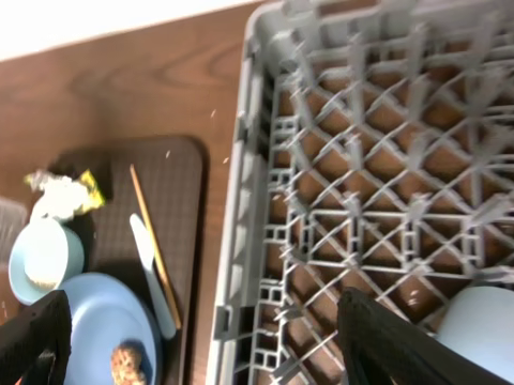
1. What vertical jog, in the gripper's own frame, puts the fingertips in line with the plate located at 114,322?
11.2 inches down
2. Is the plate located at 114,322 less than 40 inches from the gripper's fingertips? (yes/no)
yes
